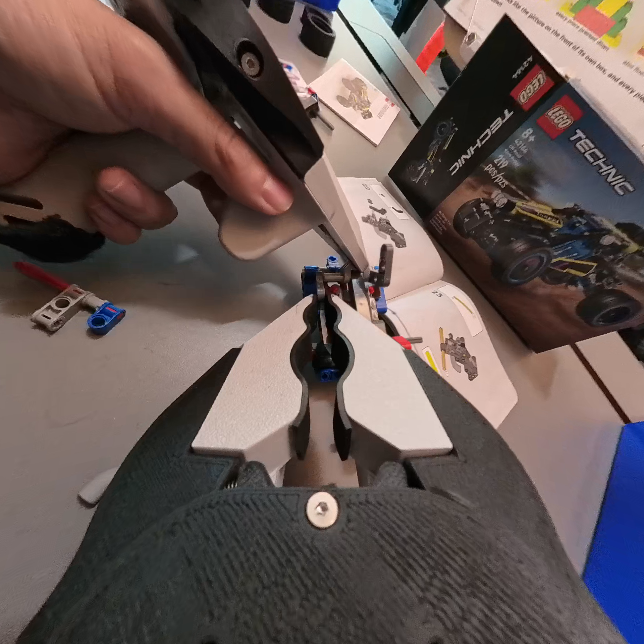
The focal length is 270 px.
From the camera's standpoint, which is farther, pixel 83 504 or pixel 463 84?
pixel 463 84

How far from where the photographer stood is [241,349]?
0.310ft

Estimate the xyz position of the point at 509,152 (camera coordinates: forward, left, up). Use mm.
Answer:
(226, -157, 142)

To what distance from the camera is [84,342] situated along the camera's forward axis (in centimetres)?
12.7

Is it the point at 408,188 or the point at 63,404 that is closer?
the point at 63,404

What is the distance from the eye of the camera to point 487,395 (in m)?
0.232

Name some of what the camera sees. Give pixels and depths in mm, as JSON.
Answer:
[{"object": "toy set box", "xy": [543, 216], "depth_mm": 231}, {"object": "small leaflet", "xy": [355, 101], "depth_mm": 350}, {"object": "grey table", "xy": [122, 383], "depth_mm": 127}]

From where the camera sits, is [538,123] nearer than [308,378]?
No

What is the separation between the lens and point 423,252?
0.259m

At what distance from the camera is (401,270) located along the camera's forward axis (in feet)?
0.777

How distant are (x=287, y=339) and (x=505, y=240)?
0.856 feet

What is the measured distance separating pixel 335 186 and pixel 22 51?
98 millimetres

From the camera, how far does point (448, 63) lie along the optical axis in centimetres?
170.5

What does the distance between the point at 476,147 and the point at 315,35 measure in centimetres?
27.8

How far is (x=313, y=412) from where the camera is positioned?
162mm

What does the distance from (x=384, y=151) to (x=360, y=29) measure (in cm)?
33.9

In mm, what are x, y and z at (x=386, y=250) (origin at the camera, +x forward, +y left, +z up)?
(145, -34, 38)

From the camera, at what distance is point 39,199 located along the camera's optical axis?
0.105m
